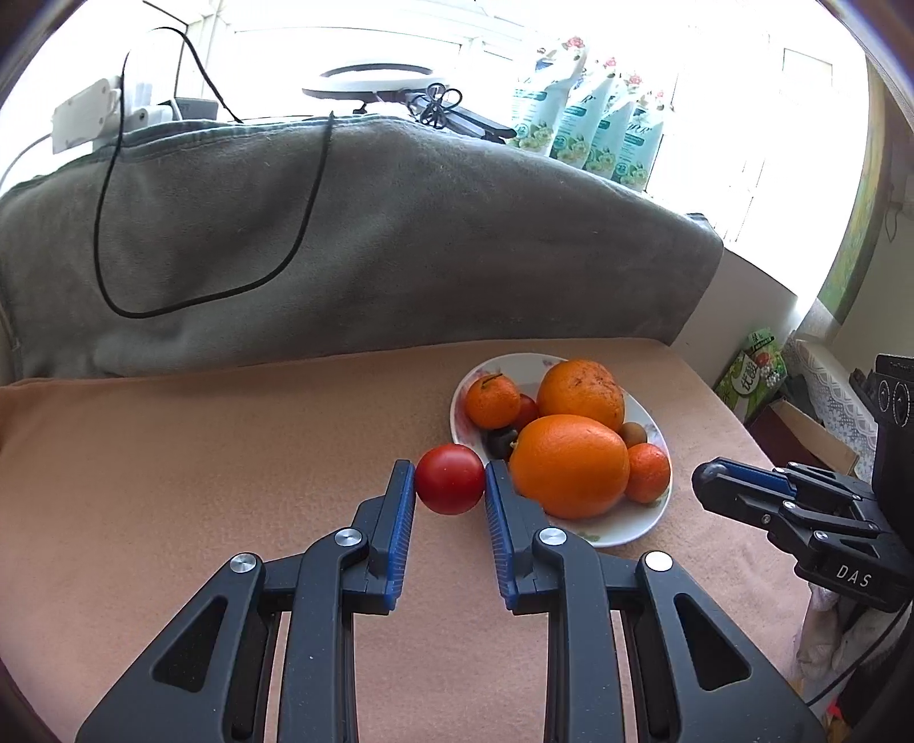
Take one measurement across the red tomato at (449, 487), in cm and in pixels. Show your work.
Actual size ≈ 2.5 cm
Endpoints: (449, 444), (449, 514)
Size in pixels = 514 - 444 = 70 px
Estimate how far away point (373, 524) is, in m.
0.086
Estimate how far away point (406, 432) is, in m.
0.247
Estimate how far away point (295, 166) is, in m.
0.173
